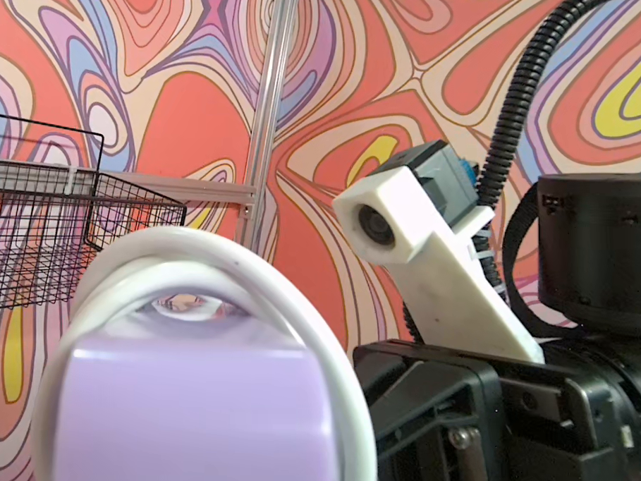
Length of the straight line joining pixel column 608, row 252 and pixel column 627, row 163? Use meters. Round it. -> It comes to 0.56 meters.
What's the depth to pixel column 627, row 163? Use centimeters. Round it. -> 73 centimeters, roughly.
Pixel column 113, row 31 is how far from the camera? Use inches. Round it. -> Roughly 23 inches from the viewpoint.
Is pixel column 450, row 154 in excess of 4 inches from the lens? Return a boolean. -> true
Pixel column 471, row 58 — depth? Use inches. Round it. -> Roughly 31 inches from the viewpoint.
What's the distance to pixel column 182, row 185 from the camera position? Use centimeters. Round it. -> 74 centimeters from the camera.
